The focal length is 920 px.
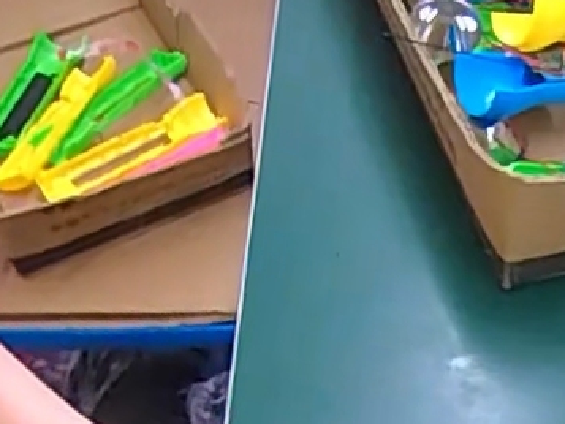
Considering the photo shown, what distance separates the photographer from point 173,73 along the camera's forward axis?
92.0 cm

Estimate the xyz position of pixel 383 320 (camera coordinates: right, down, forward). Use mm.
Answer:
(55, 58, 494)

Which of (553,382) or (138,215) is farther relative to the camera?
(138,215)

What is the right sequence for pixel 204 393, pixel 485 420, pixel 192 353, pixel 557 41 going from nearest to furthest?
pixel 485 420 → pixel 557 41 → pixel 204 393 → pixel 192 353

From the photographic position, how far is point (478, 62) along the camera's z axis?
1.686ft

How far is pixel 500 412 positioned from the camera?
428 millimetres

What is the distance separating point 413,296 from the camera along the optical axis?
500 mm

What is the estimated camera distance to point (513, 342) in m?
0.46

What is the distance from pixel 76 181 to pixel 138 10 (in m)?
0.25

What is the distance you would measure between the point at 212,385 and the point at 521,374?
1.807 feet

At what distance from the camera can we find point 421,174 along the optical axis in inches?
22.54

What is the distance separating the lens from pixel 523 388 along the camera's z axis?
0.44 m

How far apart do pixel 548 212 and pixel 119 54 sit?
0.57m

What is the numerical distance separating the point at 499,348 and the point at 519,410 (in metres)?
0.04

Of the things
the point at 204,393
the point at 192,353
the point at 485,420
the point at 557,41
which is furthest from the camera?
the point at 192,353

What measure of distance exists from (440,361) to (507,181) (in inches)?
3.85

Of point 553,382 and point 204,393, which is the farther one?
point 204,393

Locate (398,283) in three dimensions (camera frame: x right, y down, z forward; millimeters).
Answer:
(65, 41, 517)

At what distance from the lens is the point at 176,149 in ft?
2.57

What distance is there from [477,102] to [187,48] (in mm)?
426

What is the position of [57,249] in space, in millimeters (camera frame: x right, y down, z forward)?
(-178, 29, 760)

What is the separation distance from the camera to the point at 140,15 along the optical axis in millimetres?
982

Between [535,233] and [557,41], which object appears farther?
[557,41]
